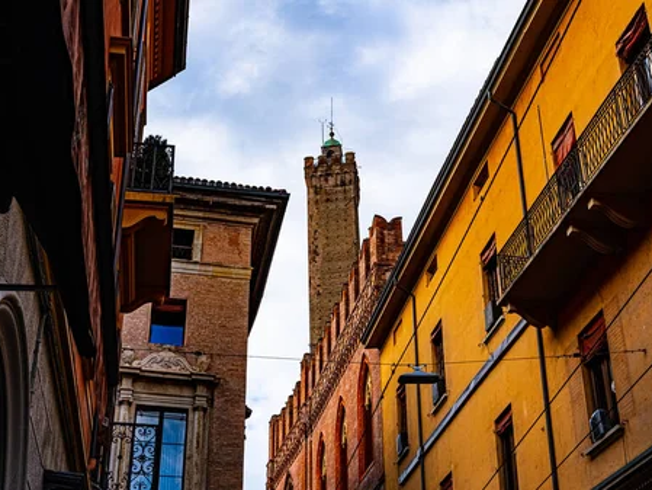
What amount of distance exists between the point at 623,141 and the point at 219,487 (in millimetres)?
13764

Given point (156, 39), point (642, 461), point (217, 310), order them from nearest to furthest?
point (642, 461) < point (156, 39) < point (217, 310)

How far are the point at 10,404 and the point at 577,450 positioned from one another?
8.13 m

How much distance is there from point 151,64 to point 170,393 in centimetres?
866

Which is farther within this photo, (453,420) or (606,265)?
(453,420)

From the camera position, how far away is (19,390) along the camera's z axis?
7381mm

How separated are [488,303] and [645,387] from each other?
5.81 m

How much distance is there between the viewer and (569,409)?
13.4 m

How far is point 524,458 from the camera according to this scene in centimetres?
1491

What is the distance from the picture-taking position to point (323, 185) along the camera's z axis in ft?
221

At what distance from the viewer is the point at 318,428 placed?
105ft

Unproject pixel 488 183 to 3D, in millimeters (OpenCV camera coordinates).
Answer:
(2815, -1057, 17506)

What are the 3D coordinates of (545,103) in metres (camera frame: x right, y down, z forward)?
(3.28, -2.11, 15.16)

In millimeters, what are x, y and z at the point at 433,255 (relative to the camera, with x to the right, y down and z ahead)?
(2222, 211, 20875)

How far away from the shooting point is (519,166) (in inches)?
628

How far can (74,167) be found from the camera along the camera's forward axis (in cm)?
392

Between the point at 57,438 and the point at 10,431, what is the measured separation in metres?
2.52

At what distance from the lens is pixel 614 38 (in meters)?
12.9

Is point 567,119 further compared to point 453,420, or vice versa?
point 453,420

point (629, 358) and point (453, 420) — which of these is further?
point (453, 420)

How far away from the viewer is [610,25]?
13076 mm

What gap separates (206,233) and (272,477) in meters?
17.4

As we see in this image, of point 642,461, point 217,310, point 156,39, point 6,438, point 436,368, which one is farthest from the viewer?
point 217,310
